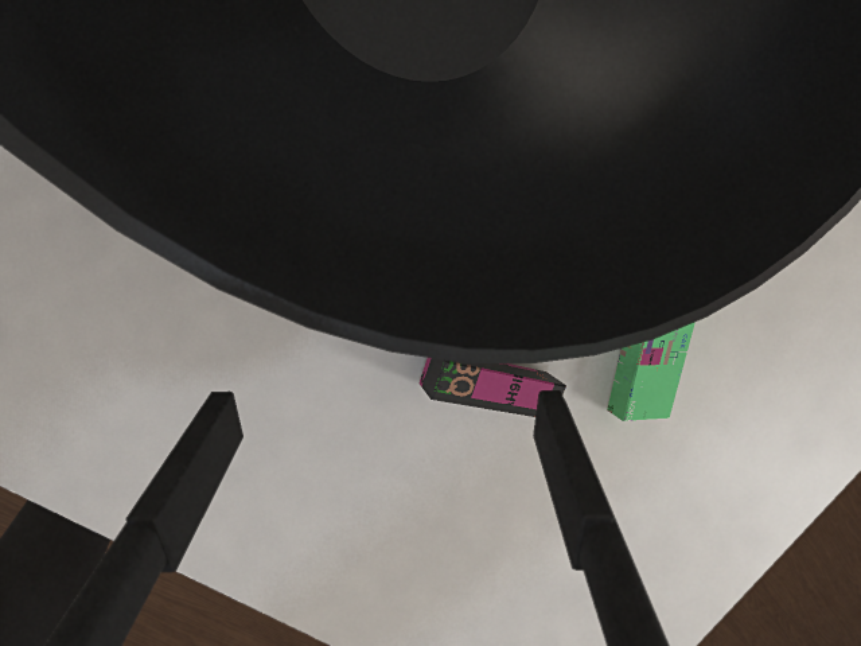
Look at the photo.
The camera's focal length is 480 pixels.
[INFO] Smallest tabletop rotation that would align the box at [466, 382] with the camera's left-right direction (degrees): 19
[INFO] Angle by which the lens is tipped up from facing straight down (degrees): 26
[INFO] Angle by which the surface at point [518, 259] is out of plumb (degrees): 27
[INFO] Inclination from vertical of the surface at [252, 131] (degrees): 43
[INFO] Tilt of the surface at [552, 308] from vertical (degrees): 6
